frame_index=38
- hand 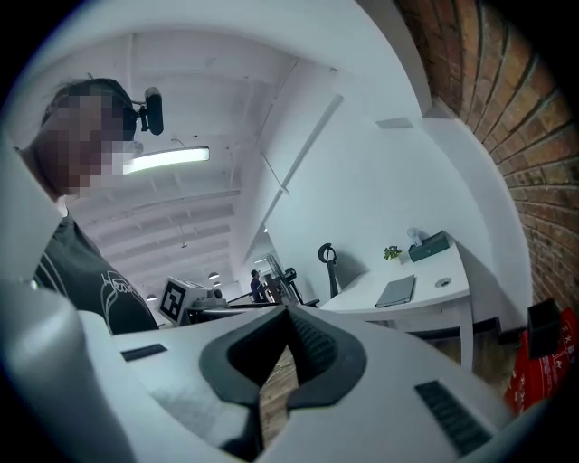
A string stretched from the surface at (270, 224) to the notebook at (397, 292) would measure 2.1m.
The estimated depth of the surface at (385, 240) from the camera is 0.9m.
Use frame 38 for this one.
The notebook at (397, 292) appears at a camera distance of 0.5m.
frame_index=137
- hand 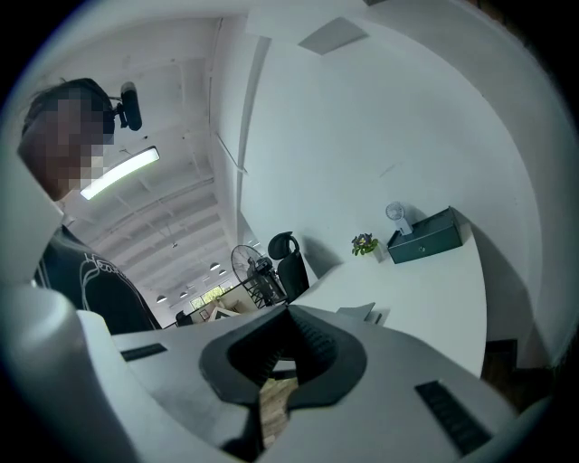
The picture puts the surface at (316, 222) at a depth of 0.9m.
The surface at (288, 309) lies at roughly 0.1m from the camera.
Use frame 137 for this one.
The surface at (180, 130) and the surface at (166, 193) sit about 1.3m from each other.
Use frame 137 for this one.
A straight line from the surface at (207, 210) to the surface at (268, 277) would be 3.2m long.
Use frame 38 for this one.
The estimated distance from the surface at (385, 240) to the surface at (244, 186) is 2.8m.
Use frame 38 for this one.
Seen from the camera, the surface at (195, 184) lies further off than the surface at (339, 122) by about 1.5m.
